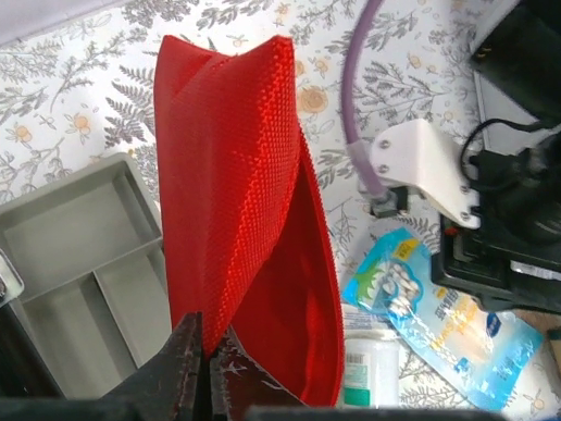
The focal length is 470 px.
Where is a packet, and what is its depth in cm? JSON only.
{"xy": [476, 345], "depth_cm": 42.6}
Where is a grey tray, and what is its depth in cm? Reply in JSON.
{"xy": [76, 233], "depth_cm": 43.6}
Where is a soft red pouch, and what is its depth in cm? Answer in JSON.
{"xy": [249, 267], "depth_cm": 11.0}
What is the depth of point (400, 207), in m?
0.298
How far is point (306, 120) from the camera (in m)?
0.468
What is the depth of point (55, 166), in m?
0.449
